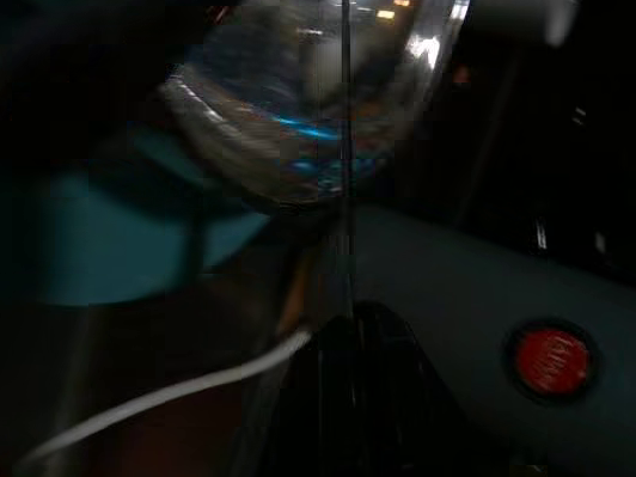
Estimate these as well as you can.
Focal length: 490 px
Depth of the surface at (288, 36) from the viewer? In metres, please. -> approx. 0.147 m
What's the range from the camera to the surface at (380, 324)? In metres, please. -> approx. 0.092 m
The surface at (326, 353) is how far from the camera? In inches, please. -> approx. 3.4 in
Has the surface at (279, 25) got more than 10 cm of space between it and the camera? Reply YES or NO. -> YES
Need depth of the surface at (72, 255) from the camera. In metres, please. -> approx. 0.143 m
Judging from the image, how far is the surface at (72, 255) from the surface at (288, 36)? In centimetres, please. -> approx. 9.0 cm
